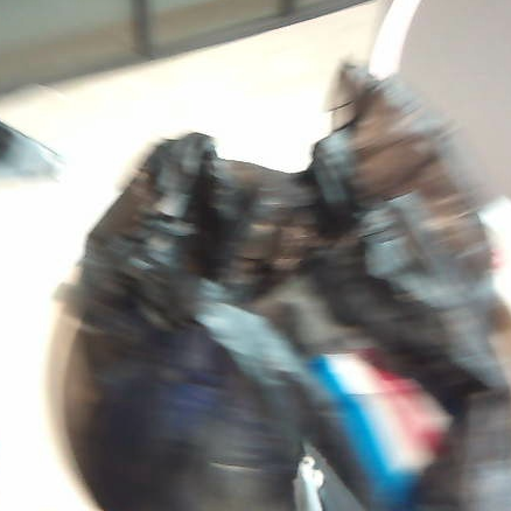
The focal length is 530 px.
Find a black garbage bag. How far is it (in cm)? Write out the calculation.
Location: (232, 274)
Edge pixels: (81, 288), (491, 288)
Span in the image = 491 - 81 = 410 px
Actual span: about 18.6 cm
Distance from the camera = focal length * actual span / span in the image = 530 * 18.6 / 410 = 24.0 cm
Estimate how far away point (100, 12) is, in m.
2.84
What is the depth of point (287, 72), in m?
2.93
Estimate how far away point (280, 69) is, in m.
2.97
